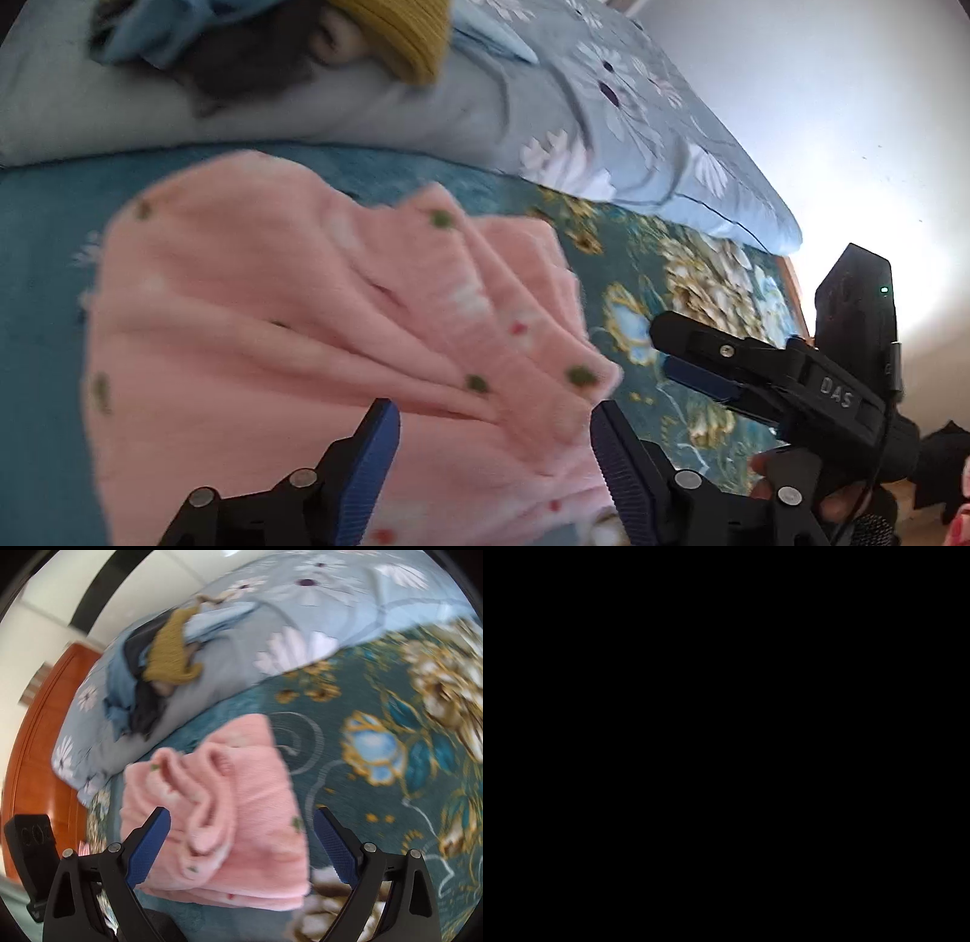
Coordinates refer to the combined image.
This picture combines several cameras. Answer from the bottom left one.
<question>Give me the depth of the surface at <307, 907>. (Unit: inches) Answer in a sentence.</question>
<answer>The distance from the camera to the surface at <307, 907> is 5.4 inches.</answer>
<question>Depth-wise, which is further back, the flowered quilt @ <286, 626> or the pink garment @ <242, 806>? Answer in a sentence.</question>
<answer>Between the flowered quilt @ <286, 626> and the pink garment @ <242, 806>, the one lying at greater depth is the flowered quilt.</answer>
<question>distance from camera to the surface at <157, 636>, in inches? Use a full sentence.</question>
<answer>The distance from the camera to the surface at <157, 636> comes out to 11.7 inches.</answer>
